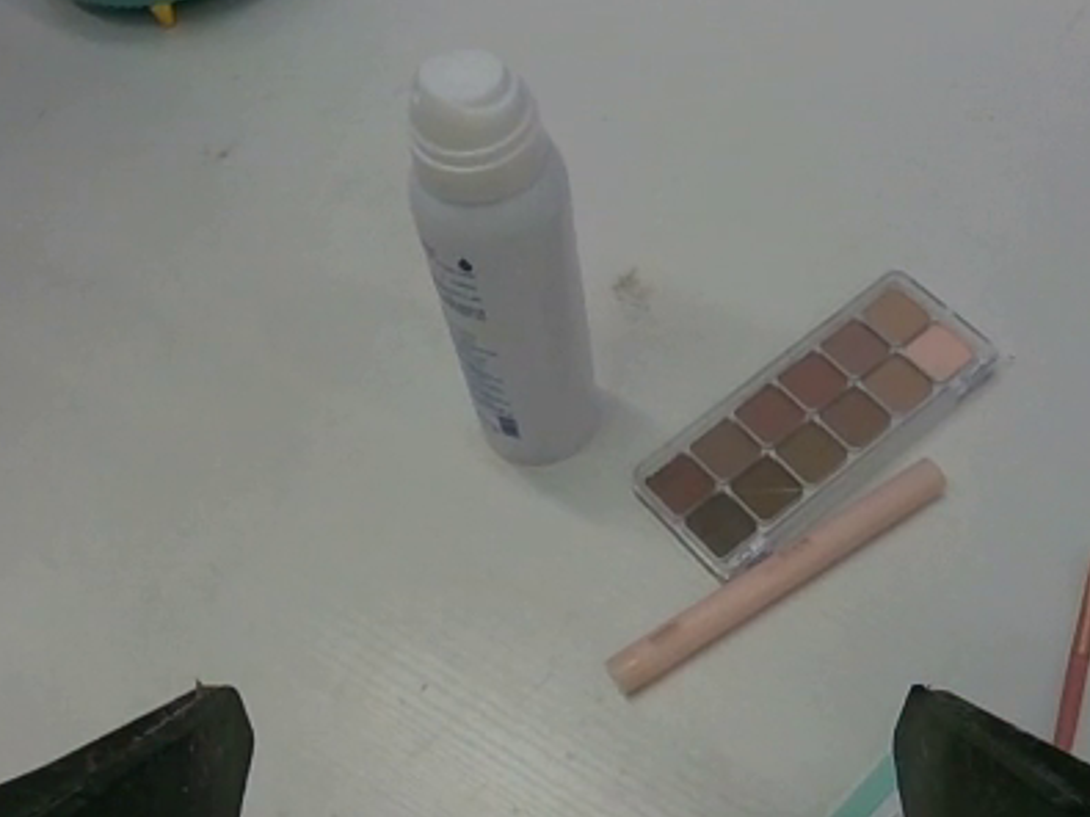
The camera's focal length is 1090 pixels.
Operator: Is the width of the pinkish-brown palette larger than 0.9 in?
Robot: Yes
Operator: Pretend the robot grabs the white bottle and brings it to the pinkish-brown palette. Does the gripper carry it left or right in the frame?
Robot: Right
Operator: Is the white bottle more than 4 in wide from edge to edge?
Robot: No
